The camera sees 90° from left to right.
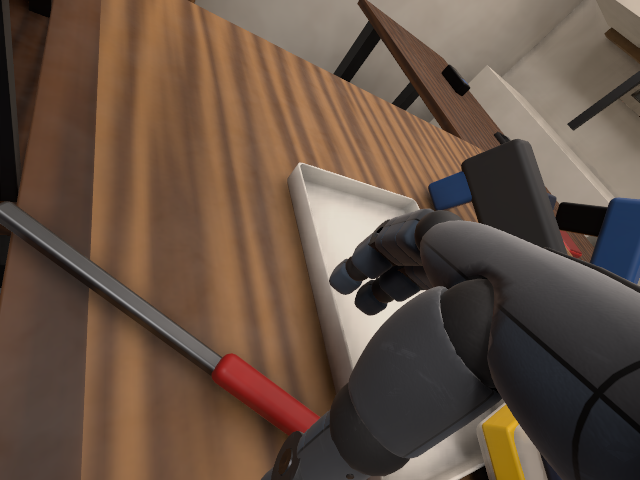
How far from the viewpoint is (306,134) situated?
0.442 m

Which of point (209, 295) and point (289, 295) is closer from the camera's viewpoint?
point (209, 295)

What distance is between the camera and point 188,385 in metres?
0.194

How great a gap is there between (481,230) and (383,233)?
5.9 centimetres

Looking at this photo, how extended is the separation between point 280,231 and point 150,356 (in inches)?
6.12

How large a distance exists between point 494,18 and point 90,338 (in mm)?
3221

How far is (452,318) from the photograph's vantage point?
6.7cm

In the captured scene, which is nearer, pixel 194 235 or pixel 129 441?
pixel 129 441

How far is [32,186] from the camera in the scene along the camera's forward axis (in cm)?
20.6

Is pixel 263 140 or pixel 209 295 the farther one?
pixel 263 140

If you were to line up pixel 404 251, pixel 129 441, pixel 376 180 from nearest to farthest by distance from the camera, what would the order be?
pixel 404 251 → pixel 129 441 → pixel 376 180

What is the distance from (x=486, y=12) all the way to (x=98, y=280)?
311.3cm

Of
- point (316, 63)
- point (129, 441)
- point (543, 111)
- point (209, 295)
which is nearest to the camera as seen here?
point (129, 441)

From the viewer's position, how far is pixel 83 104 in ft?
0.861

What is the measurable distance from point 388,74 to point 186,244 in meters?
2.796

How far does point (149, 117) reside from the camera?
0.295 meters

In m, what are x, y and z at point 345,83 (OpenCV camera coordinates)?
(0.051, -0.314, 0.642)

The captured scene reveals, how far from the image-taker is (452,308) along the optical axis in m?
0.068

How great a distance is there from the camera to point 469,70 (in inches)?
110.93

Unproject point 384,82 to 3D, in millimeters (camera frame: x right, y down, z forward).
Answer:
(536, -1308, 2660)

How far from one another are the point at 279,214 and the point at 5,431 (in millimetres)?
233

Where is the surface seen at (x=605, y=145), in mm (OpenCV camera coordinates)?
(2126, -704, 2384)

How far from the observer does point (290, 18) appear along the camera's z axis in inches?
79.79
